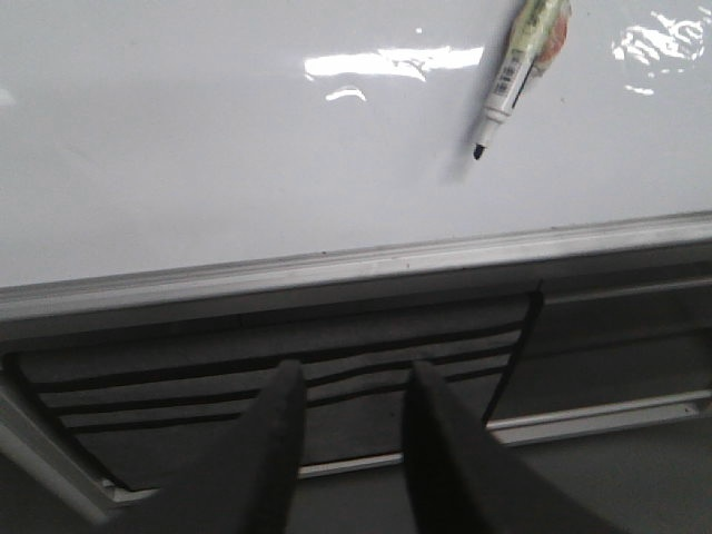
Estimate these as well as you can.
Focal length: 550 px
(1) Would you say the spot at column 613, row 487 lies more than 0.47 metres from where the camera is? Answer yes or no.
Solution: Yes
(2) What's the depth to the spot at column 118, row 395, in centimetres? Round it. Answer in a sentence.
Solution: Looking through the camera, the spot at column 118, row 395 is about 43 centimetres away.
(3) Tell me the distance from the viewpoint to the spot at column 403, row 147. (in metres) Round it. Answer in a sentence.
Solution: The spot at column 403, row 147 appears at a camera distance of 0.30 metres.
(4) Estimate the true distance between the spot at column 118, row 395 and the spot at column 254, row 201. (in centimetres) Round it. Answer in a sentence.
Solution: Taking depth into account, the spot at column 118, row 395 and the spot at column 254, row 201 are 23 centimetres apart.
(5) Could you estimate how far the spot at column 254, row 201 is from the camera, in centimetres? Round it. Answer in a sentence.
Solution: The camera sees the spot at column 254, row 201 at a depth of 30 centimetres.
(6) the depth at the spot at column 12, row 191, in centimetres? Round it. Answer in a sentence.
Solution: In camera coordinates, the spot at column 12, row 191 has a depth of 28 centimetres.
